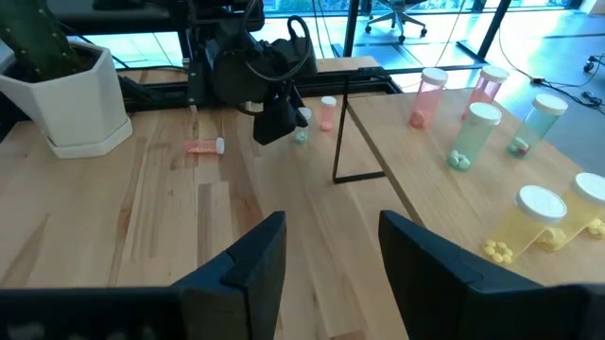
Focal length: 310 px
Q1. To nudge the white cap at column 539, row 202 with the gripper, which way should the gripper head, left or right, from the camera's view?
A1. right

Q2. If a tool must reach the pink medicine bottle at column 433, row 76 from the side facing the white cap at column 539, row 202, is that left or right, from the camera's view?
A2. right

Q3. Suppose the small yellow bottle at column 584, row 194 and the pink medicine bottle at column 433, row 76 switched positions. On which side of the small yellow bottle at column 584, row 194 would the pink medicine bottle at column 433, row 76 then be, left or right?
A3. right

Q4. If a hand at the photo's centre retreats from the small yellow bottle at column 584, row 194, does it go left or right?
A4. left

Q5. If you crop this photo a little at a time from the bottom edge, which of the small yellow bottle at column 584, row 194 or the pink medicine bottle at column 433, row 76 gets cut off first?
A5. the small yellow bottle

